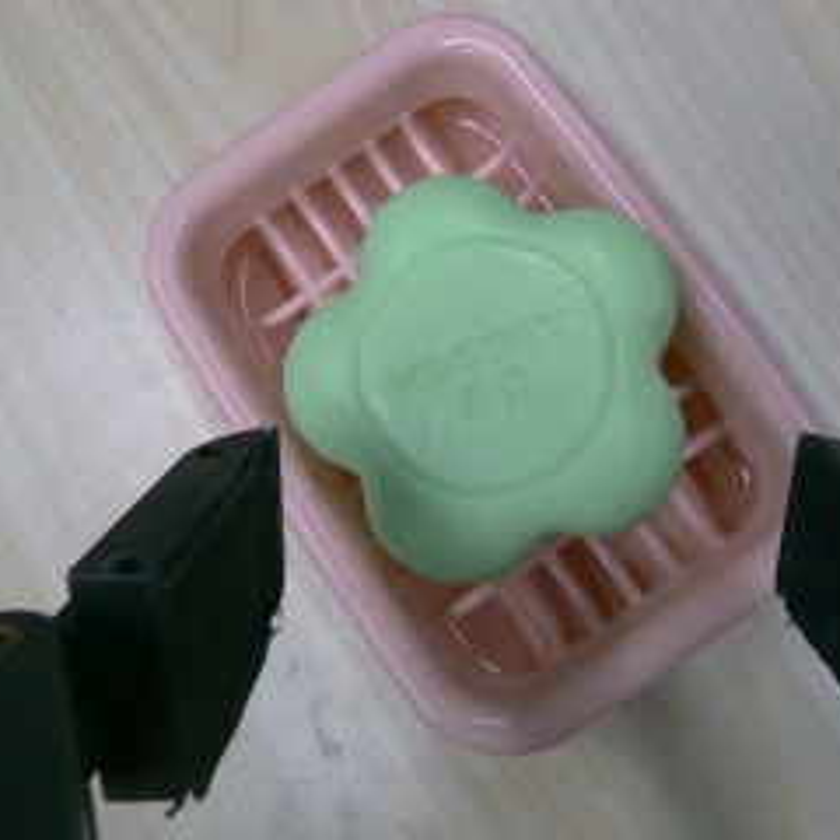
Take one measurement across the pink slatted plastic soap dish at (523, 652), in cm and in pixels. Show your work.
Physical span ≈ 12.1 cm
Edge pixels: (295, 102), (678, 658)
Span in pixels = √((678 - 295)² + (658 - 102)²) = 675 px
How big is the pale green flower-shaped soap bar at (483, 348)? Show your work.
Physical span ≈ 6.2 cm
Edge pixels: (483, 183), (483, 579)
Span in pixels = 579 - 183 = 396 px
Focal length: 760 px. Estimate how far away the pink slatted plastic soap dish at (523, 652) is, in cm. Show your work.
Distance = focal length · physical span / span in pixels = 760 · 12.1 / 675 = 13.6 cm
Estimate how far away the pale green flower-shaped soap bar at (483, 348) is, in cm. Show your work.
Distance = focal length · physical span / span in pixels = 760 · 6.2 / 396 = 11.9 cm
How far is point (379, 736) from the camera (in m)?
0.161
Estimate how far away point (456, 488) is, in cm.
11.3
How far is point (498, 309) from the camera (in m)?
0.114
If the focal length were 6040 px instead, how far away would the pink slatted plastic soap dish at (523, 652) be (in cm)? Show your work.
Distance = focal length · physical span / span in pixels = 6040 · 12.1 / 675 = 108.3 cm
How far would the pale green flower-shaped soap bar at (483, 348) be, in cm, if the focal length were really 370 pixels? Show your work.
Distance = focal length · physical span / span in pixels = 370 · 6.2 / 396 = 5.8 cm
